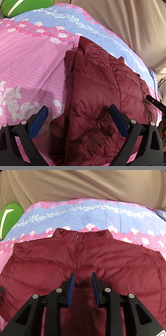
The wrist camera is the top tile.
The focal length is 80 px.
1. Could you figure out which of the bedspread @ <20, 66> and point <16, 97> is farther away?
The bedspread @ <20, 66>.
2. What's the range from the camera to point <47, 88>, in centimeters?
Roughly 12.8cm.
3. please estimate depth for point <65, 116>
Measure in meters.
Roughly 0.110m.
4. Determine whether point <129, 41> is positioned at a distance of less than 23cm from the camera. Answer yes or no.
No.
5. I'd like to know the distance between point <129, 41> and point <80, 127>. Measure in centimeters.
Roughly 69.7cm.
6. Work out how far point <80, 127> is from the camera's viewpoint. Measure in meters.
Roughly 0.091m.
